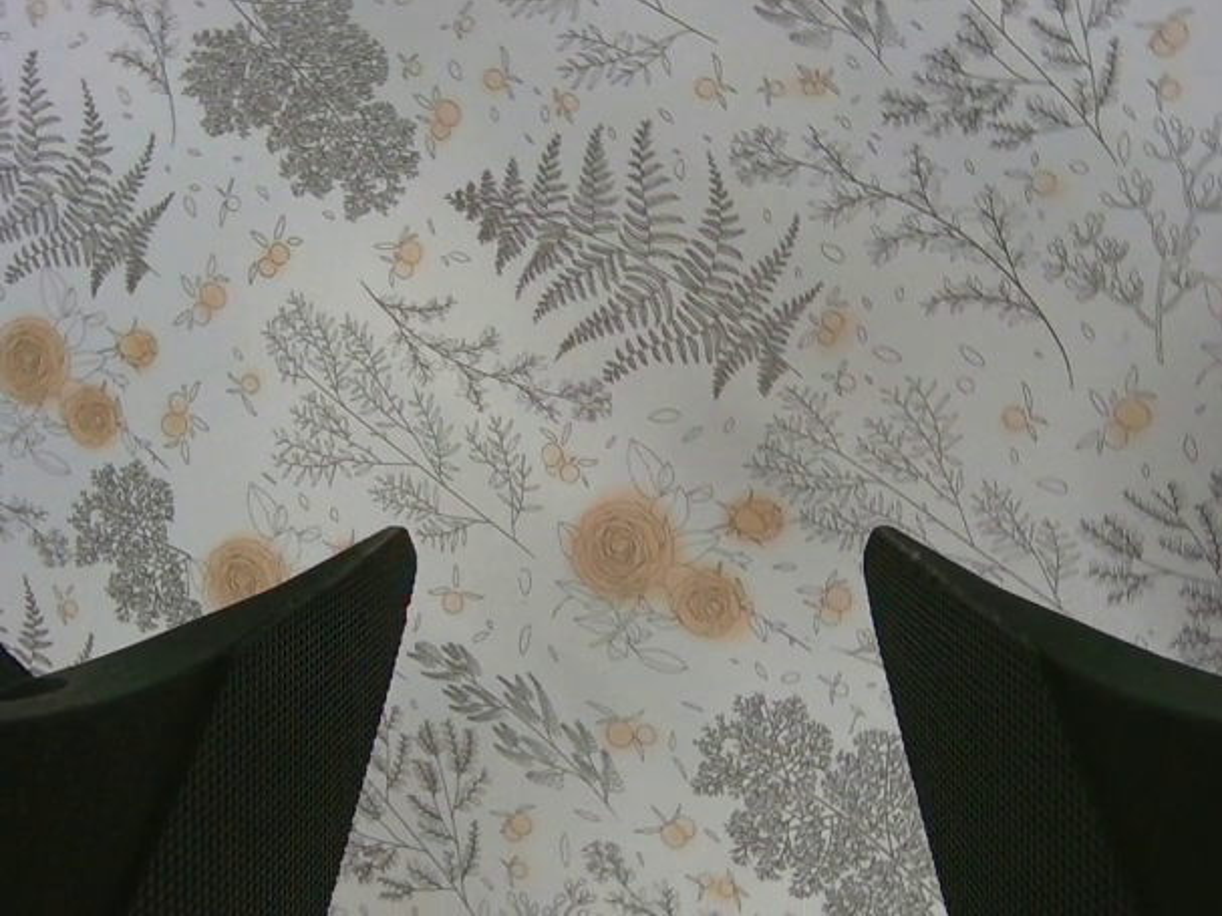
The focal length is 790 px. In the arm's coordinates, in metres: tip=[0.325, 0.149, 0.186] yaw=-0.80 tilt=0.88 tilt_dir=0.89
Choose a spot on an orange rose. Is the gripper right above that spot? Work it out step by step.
Orange rose: pixel (33, 351)
Where the gripper would land: (703, 487)
Gap right in the image ≈ -0.310 m
Gap up in the image ≈ 0.060 m
Image right, in the arm's axes = (cos(yaw), sin(yaw)) = (cos(-0.80), sin(-0.80)) = (0.697, -0.717)
Image up, in the arm's axes = (-sin(yaw), cos(yaw)) = (0.717, 0.697)
Move = gap right * image right + gap up * image up = -0.310 * (0.697, -0.717) + 0.060 * (0.717, 0.697) = (-0.173, 0.264) m
Goal = tip + move = (0.325, 0.149) + (-0.173, 0.264) = (0.152, 0.413) m
Distance to move = sqrt((-0.173)^2 + 0.264^2) = 0.316 m
Lined up (within 0.02 m)? 0.316 >= 0.02, so no
